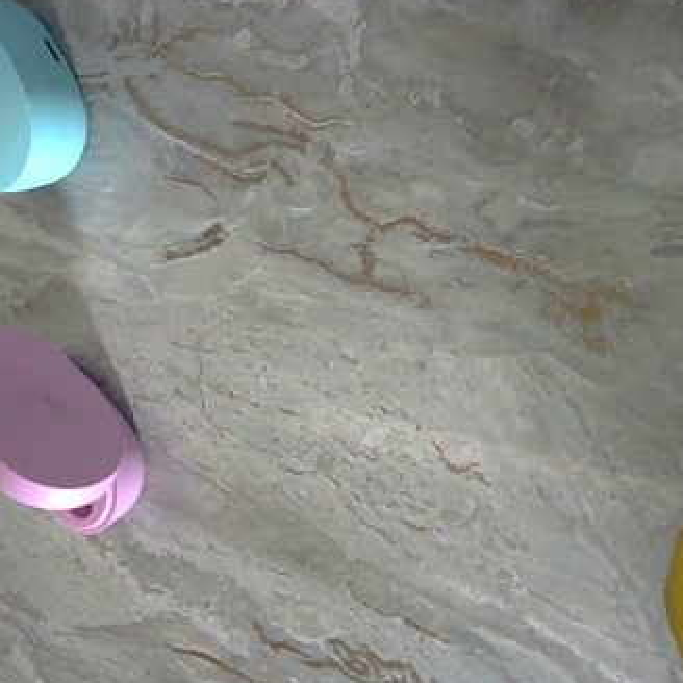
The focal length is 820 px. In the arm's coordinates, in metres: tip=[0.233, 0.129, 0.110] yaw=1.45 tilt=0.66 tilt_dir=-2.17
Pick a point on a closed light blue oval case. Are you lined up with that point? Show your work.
Closed light blue oval case: at (3, 94)
Spot straight below the gripper: (551, 362)
Gap right in the image ~ -0.139 m
Gap up in the image ~ 0.062 m
Image right, in the arm's axes = (cos(yaw), sin(yaw)) = (cos(1.45), sin(1.45)) = (0.121, 0.993)
Image up, in the arm's axes = (-sin(yaw), cos(yaw)) = (-0.993, 0.121)
Move = gap right * image right + gap up * image up = -0.139 * (0.121, 0.993) + 0.062 * (-0.993, 0.121) = (-0.078, -0.131) m
Goal = tip + move = (0.233, 0.129) + (-0.078, -0.131) = (0.155, -0.002) m
Length of the move = sqrt((-0.078)**2 + (-0.131)**2) = 0.152 m
Lined up (within 0.02 m)? 0.152 >= 0.02, so no
